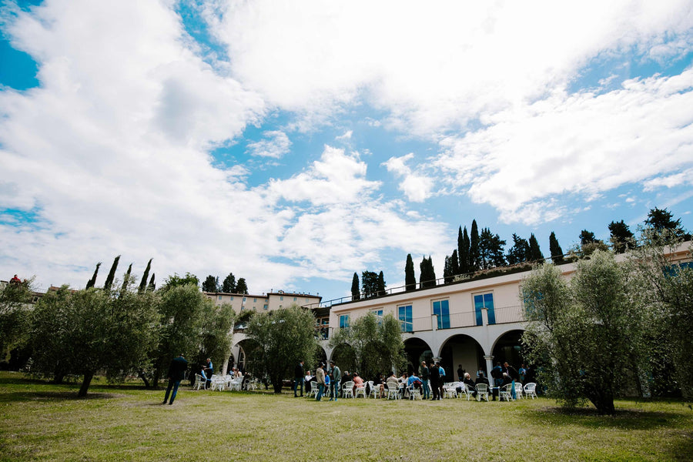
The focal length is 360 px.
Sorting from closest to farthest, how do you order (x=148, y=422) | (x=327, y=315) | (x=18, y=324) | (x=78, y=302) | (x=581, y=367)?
1. (x=148, y=422)
2. (x=581, y=367)
3. (x=78, y=302)
4. (x=18, y=324)
5. (x=327, y=315)

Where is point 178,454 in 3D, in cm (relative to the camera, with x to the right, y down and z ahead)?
(-247, 328, 525)

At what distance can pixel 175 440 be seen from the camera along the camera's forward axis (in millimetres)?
6125

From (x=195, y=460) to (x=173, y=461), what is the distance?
0.28 meters

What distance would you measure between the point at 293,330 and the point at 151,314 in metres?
8.55

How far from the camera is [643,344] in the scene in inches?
375

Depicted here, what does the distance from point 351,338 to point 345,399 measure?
7403 millimetres

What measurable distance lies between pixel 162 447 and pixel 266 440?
5.35ft

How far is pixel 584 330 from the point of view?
9914 millimetres

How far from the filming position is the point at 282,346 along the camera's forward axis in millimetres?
19750

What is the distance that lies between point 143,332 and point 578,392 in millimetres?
13668

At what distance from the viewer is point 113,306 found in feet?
40.3

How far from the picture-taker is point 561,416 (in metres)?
9.31

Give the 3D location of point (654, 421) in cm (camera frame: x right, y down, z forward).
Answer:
(710, 440, 827)

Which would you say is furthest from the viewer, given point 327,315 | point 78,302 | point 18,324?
point 327,315

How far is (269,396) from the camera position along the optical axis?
1642cm

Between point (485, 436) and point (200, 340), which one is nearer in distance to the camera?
point (485, 436)

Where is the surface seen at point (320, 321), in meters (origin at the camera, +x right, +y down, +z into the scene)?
(-3.69, 12.95, 51.25)

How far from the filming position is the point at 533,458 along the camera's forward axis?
543 centimetres

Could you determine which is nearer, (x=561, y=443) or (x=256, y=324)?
(x=561, y=443)

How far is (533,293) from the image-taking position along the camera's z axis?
46.8 ft

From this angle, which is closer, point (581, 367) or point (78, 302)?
point (581, 367)

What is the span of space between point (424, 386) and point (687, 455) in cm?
1025
